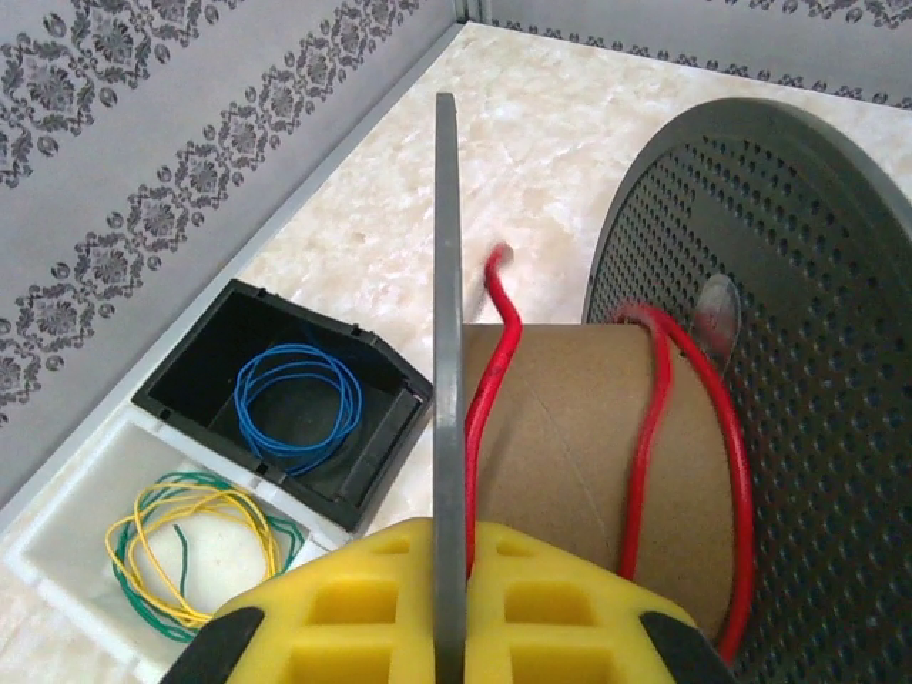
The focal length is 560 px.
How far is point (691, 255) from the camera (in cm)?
13.7
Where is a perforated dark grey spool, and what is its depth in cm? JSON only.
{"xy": [748, 191], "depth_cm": 11.5}
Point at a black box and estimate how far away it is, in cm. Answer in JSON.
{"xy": [188, 391], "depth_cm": 43.0}
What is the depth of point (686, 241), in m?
0.14
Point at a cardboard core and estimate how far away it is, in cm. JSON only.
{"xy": [574, 395], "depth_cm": 11.8}
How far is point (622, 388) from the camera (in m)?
0.12
